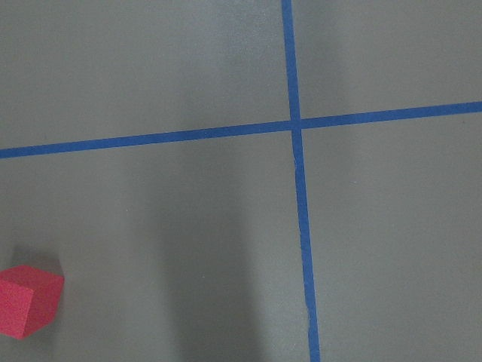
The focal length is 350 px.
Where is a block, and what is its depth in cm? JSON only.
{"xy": [31, 290], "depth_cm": 32.5}
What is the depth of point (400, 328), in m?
0.344
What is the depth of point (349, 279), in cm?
34.8
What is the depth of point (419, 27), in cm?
34.3
